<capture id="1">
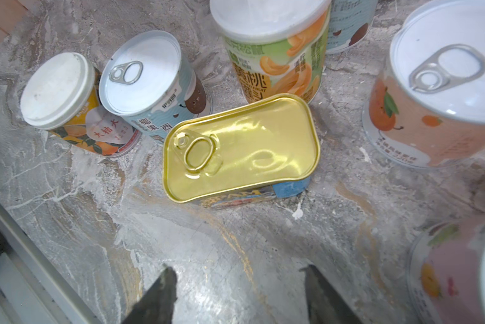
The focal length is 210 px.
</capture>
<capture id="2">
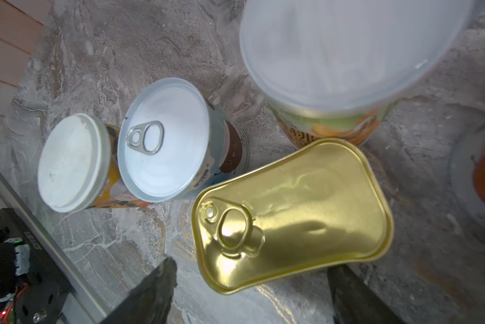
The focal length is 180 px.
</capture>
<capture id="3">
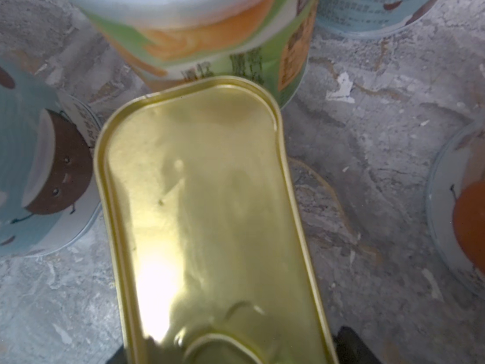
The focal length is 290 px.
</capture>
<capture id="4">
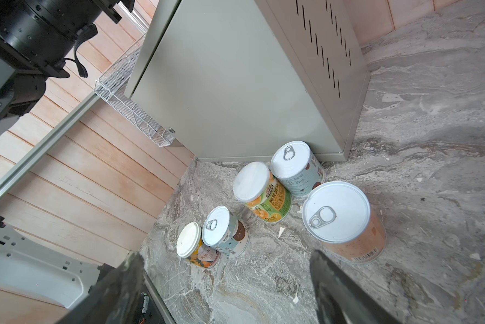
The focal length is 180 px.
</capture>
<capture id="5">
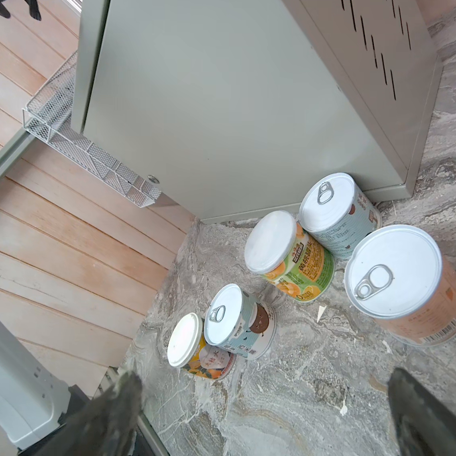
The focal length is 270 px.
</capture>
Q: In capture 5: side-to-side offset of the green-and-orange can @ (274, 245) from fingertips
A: Right 1.7cm.
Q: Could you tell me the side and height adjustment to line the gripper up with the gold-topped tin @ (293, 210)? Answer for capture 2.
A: Right 2.1cm; up 2.9cm.
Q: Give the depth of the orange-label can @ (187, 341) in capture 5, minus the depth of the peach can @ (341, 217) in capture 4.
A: 13.5cm.
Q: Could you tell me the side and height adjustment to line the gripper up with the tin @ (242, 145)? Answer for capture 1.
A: Right 0.4cm; up 3.3cm.
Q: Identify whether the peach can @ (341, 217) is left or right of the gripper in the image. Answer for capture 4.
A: Right.
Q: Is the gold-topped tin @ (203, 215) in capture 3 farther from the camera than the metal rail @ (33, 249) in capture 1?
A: No.
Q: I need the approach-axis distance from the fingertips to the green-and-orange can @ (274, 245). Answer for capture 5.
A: Approx. 19.5cm.
